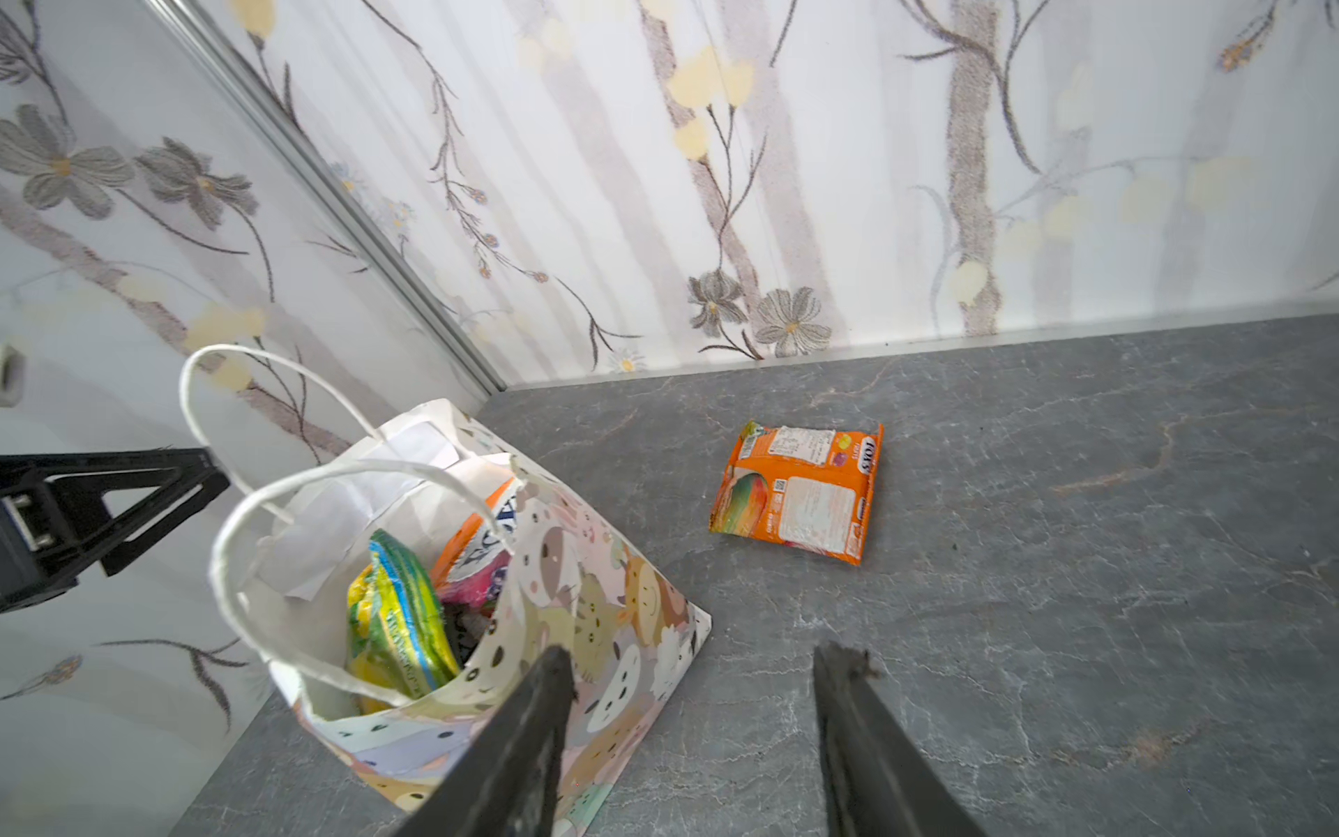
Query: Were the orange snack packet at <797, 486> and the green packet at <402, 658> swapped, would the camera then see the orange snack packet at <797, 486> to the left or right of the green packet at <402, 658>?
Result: left
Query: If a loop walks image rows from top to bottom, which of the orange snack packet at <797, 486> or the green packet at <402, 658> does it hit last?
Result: the green packet
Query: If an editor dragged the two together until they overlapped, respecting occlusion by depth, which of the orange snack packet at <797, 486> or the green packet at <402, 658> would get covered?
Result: the orange snack packet
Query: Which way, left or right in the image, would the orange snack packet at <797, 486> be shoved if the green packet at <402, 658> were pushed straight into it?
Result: right
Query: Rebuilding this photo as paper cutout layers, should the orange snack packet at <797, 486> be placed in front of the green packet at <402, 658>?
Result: no
